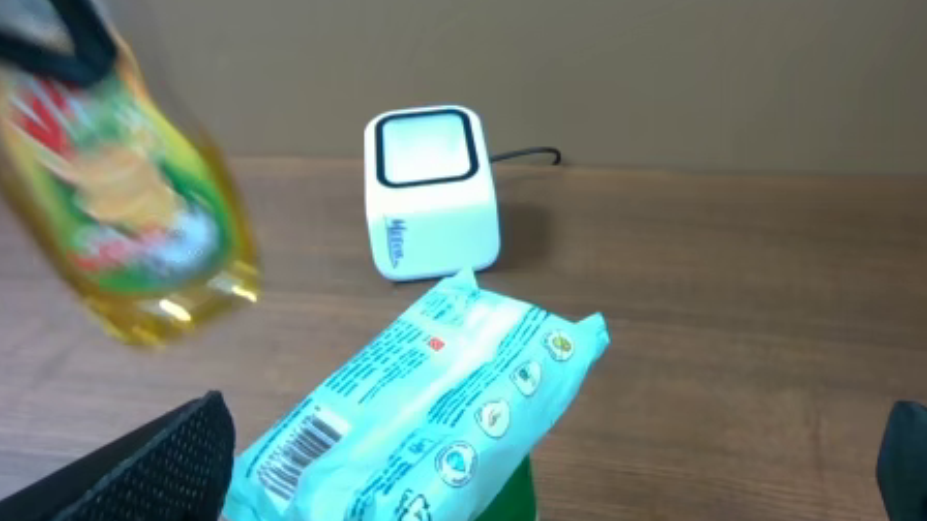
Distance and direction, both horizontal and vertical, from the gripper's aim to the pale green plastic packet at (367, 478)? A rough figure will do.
That's 5 cm to the left and 8 cm down.
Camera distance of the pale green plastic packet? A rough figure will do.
Roughly 18 cm from the viewpoint.
